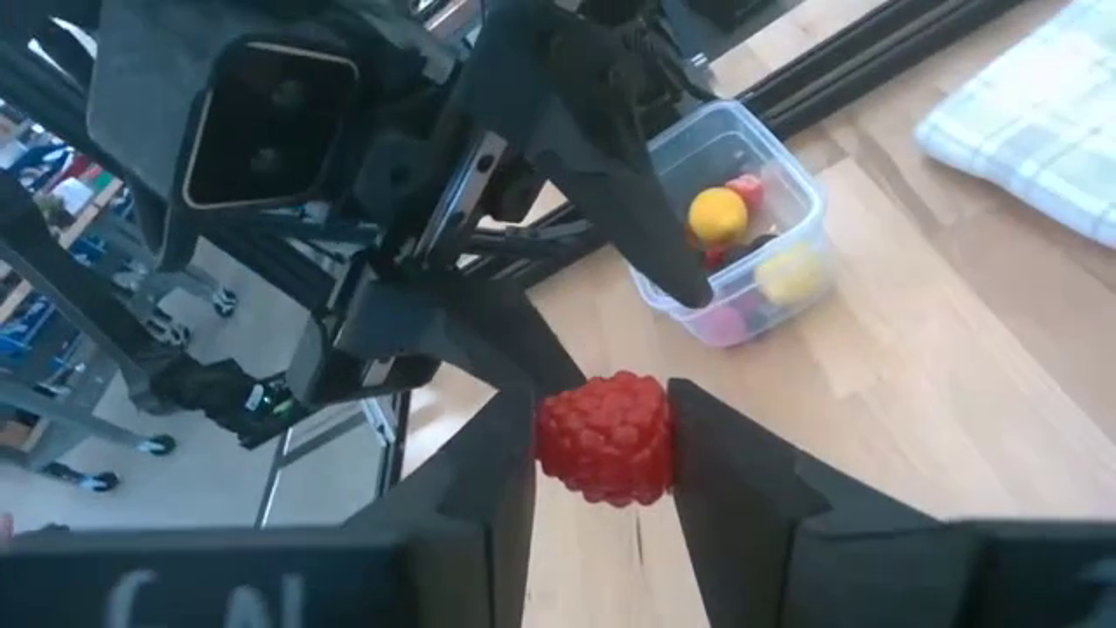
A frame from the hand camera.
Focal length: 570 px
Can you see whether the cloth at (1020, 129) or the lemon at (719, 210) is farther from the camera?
the lemon

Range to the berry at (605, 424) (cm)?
8.9 cm

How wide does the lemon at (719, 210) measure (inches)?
1.7 in

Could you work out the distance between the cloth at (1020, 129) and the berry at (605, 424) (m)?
0.367 m

